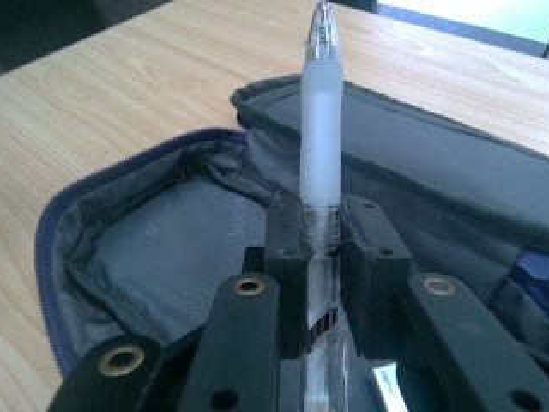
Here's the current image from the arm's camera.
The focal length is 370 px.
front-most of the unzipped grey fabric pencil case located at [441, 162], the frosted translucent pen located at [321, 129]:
the frosted translucent pen
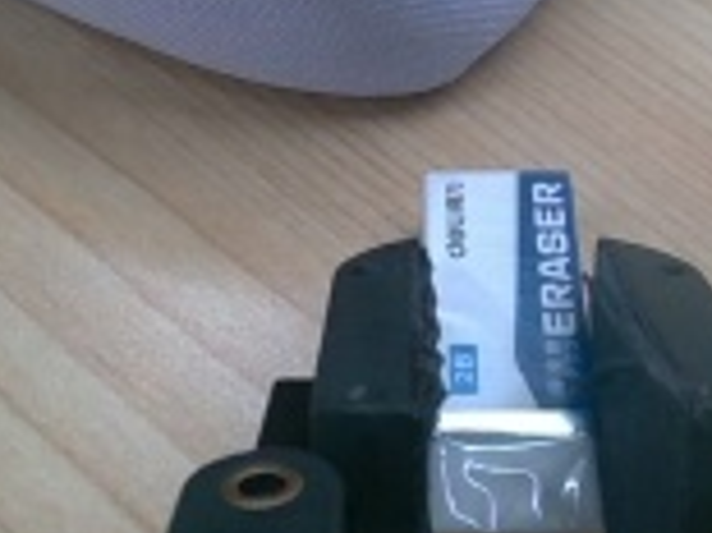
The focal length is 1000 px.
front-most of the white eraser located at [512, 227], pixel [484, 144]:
the white eraser located at [512, 227]
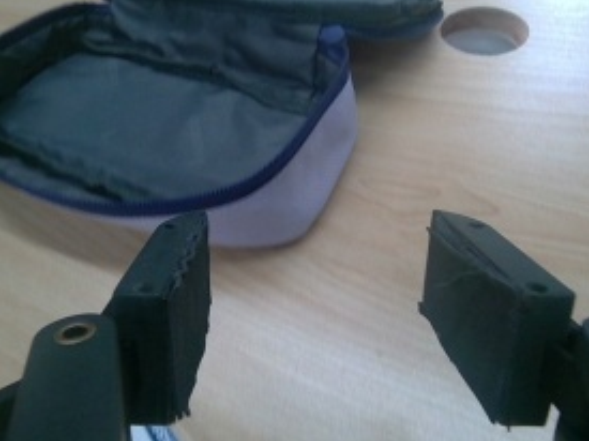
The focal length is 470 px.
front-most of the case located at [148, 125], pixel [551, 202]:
pixel [551, 202]
